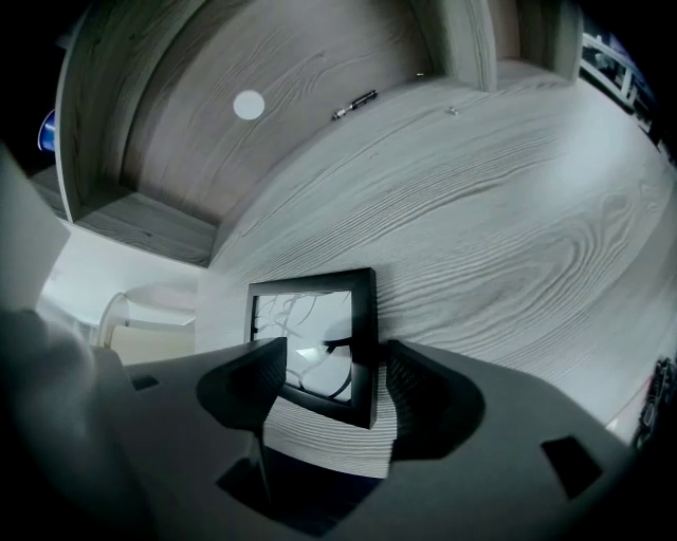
* **nearest pick (point (217, 182), point (295, 364)):** point (295, 364)
* **sensor-to-point (309, 327) distance:** 13.8 centimeters
* **camera-to-point (382, 176) distance:** 14.5 centimeters
* **depth to point (371, 395):** 9.3 centimeters
* **depth reading for point (197, 269):** 36.3 centimeters
